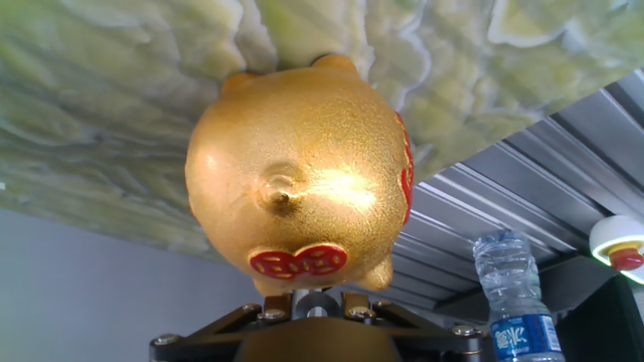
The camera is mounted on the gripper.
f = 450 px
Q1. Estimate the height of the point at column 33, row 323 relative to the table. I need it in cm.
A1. 6.5

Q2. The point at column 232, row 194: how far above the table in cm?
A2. 9.9

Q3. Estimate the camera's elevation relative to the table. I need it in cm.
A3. 21.0

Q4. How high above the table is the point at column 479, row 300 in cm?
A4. 1.6

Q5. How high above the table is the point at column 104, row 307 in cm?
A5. 3.5

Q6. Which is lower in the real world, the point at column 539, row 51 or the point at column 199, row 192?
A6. point at column 539, row 51

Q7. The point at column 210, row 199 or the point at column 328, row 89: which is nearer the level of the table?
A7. point at column 328, row 89

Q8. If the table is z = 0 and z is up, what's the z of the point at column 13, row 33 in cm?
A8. 0.0

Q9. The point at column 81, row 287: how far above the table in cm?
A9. 1.9

